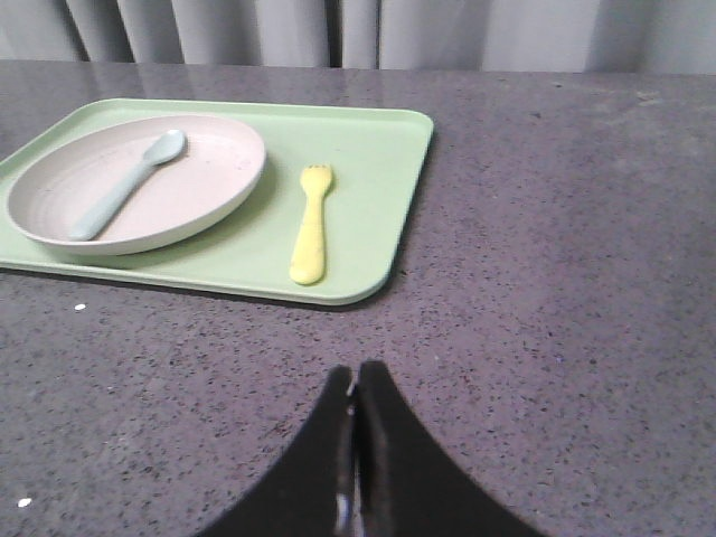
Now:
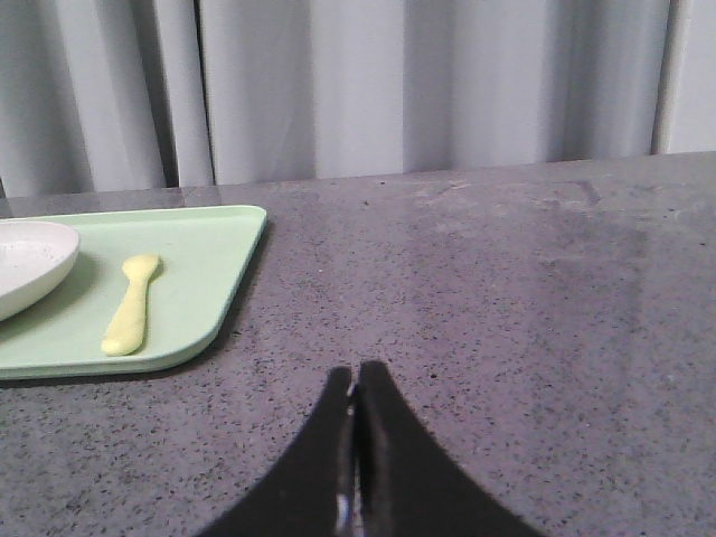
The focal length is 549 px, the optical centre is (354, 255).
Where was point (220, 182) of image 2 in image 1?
[384, 67]
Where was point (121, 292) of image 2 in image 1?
[300, 209]
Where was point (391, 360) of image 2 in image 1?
[549, 336]
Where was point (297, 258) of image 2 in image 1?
[460, 187]
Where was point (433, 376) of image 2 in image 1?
[592, 361]
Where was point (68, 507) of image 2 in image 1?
[276, 429]
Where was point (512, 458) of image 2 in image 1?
[659, 471]
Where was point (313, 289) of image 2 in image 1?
[477, 230]
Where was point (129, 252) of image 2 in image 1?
[303, 156]
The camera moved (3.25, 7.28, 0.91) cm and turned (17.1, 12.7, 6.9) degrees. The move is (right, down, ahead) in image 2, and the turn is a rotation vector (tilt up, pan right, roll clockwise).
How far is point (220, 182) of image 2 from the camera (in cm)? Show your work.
Match in image 1: (384, 67)
Lens distortion: small
Without the rotation = (384, 67) rotated by (-17.1, -12.7, -6.9) degrees = (250, 242)
Parallax in y = 242 - 182 = 60 px
Pixels from centre = 242 - 255 = -13 px
Depth = (focal length · move down - pixels from centre · move ahead) / parallax = (549 · 7.28 - (-13) · 0.91) / 60 = (3996.72 - (-11.83)) / 60 = 4008.55 / 60 = 66.8 cm
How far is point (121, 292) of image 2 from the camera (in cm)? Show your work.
Match in image 1: (300, 209)
Lens distortion: small
Without the rotation = (300, 209) rotated by (-17.1, -12.7, -6.9) degrees = (174, 392)
Parallax in y = 392 - 292 = 100 px
Pixels from centre = 392 - 255 = 137 px
Depth = (focal length · move down - pixels from centre · move ahead) / parallax = (549 · 7.28 - 137 · 0.91) / 100 = (3996.72 - 124.67) / 100 = 3872.05 / 100 = 38.7 cm
